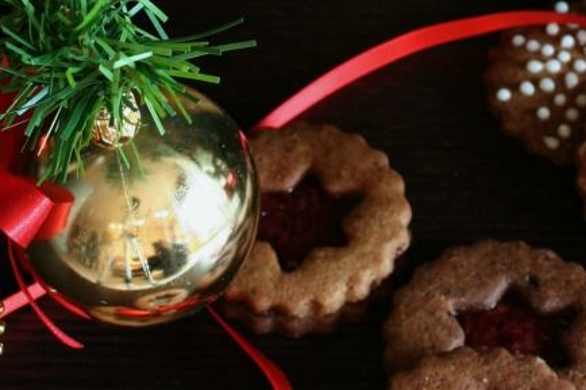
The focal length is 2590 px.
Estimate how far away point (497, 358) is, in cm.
66.0
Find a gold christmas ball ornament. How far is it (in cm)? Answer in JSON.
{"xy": [154, 217], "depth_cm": 62.1}
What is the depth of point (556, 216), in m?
0.702
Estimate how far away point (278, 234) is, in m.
0.691
